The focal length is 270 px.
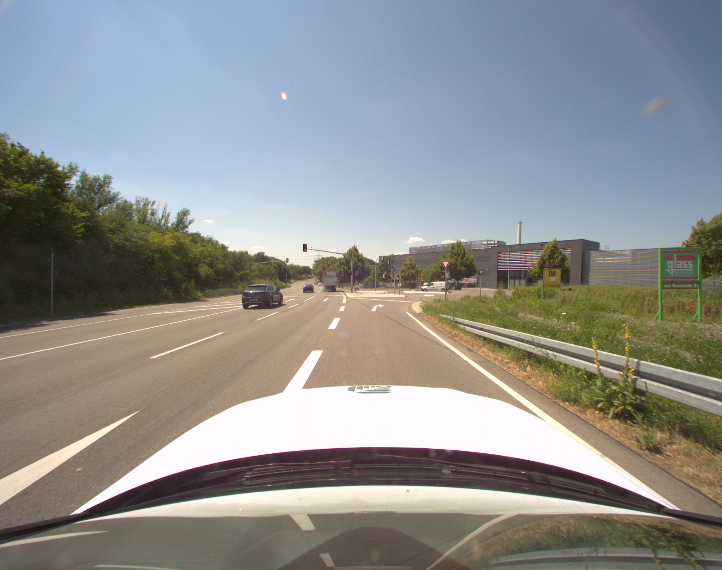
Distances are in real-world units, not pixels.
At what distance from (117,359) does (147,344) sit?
172 centimetres

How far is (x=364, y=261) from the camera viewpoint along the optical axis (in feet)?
233

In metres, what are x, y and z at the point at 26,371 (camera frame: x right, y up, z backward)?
(-6.12, -1.56, -4.86)

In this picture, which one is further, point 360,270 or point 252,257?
point 360,270

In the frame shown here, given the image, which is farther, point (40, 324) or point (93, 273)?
point (93, 273)

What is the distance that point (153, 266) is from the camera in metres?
27.4

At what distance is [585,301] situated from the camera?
15.5m

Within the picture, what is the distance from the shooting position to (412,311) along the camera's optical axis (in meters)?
14.3

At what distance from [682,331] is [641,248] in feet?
190

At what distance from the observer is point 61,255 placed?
17.4 meters

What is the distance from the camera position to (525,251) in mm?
68526

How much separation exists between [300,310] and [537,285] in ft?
68.2

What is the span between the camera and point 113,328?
1004cm

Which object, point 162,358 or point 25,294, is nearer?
point 162,358

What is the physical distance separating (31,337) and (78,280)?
1468 cm

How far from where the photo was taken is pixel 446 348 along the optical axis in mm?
6160

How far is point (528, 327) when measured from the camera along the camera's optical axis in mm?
7960

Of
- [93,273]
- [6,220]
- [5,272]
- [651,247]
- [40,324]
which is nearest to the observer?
[40,324]

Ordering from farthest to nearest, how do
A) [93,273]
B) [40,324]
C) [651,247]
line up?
1. [651,247]
2. [93,273]
3. [40,324]

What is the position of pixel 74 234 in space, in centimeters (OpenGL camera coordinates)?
(-1769, 292, -1639)

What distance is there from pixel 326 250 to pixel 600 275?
57031 mm

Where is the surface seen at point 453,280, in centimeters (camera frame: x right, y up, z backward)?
(1807, 64, -5563)

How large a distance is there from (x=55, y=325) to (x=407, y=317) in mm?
14784
